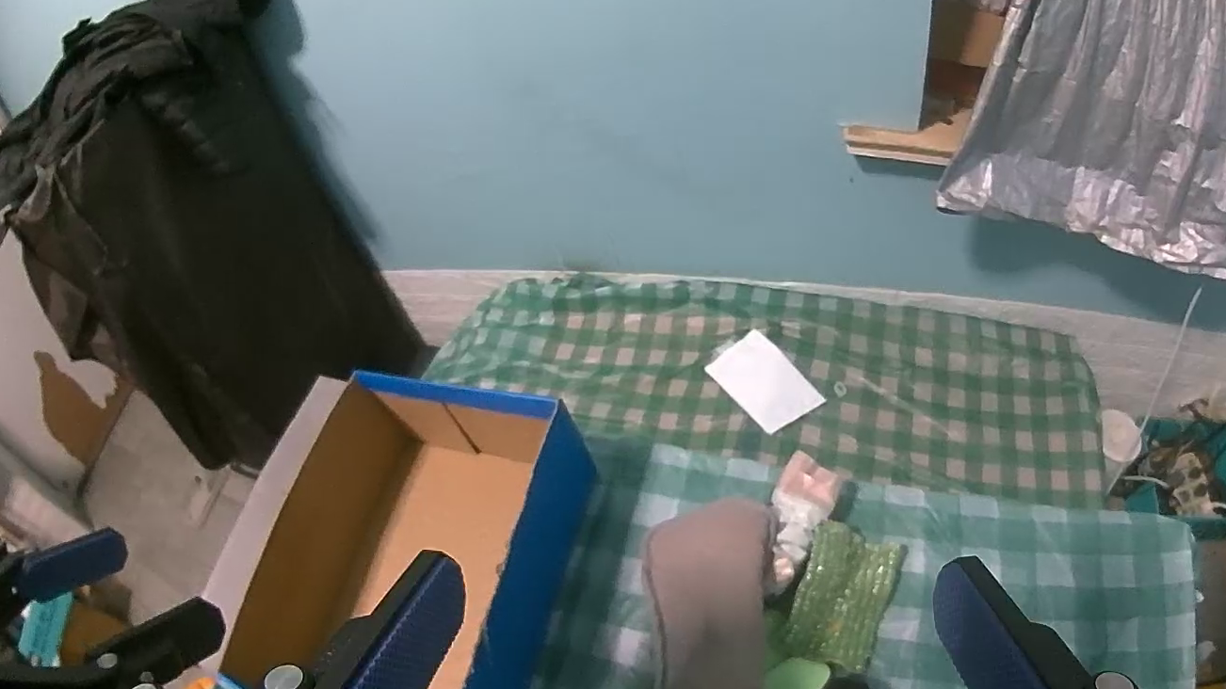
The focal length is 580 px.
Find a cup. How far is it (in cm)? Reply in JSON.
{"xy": [1121, 438], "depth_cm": 92.8}
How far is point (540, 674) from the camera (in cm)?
41.1
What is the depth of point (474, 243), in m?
1.09
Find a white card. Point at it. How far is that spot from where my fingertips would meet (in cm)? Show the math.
Where the fingertips would meet: pixel (700, 558), depth ≈ 12.9 cm
White card: pixel (765, 381), depth ≈ 95.4 cm
Forward = object depth - fingertip depth = 95.4 - 12.9 = 82.5 cm
Right of the fingertips ≈ 11.3 cm
Down from the fingertips ≈ -6.4 cm
Total distance = √(forward² + right² + down²) = √(82.5² + 11.3² + (-6.4)²) = 83.5 cm
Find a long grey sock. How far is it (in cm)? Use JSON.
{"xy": [709, 636], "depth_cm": 36.1}
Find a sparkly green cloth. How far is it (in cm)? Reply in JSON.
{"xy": [836, 590], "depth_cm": 41.3}
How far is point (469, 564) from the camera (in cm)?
47.1
